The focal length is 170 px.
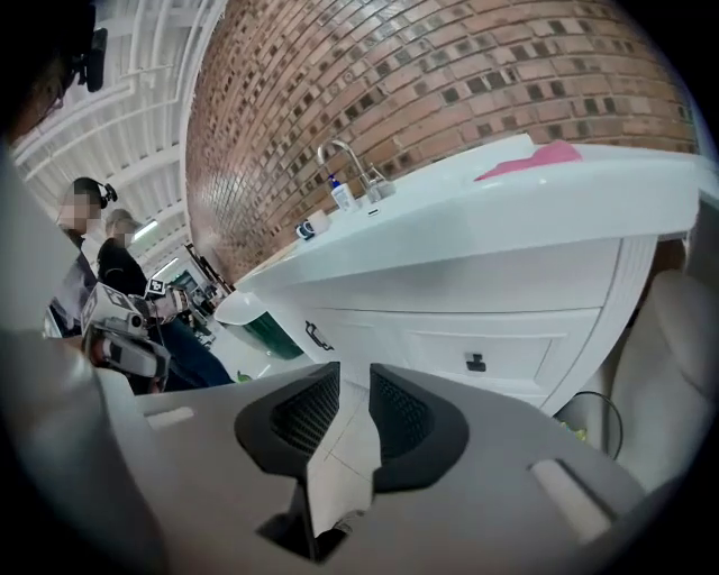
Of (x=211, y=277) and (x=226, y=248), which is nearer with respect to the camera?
(x=226, y=248)

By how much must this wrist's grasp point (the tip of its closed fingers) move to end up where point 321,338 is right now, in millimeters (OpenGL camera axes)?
(-122, -161, -495)

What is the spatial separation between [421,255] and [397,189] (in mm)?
514

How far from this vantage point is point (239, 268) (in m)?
2.411

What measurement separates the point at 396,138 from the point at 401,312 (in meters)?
0.650

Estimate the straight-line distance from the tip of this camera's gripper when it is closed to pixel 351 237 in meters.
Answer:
0.158

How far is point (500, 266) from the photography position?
0.157 m

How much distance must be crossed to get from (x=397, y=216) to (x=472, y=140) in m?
0.581

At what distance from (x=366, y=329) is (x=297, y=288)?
8.41 inches

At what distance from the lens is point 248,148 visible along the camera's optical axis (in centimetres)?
88.7

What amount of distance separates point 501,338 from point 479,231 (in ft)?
0.650

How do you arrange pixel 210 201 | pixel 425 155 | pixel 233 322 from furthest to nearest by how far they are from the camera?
pixel 210 201 → pixel 233 322 → pixel 425 155

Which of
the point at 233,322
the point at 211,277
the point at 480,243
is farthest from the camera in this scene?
the point at 211,277

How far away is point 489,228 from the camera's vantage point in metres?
0.127

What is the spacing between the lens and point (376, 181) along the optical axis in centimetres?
59.0

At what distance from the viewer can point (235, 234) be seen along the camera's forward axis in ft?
5.759

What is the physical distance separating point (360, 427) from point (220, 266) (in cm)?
412.1

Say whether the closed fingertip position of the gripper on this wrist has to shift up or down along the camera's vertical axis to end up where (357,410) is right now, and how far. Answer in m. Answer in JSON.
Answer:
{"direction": "down", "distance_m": 0.576}

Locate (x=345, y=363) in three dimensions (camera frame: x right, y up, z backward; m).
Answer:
(-0.046, -0.342, -0.659)

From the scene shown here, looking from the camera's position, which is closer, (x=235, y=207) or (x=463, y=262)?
(x=463, y=262)

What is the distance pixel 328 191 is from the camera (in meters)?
0.822

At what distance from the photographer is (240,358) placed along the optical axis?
1822 mm

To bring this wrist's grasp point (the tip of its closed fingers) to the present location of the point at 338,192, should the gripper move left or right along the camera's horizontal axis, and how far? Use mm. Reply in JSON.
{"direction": "left", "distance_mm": 65}

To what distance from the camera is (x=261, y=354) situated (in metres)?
1.724

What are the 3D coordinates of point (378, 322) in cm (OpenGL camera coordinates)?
(4.6, -8.9, -34.9)

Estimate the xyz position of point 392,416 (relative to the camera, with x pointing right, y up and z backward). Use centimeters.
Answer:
(2.0, -7.4, -7.7)
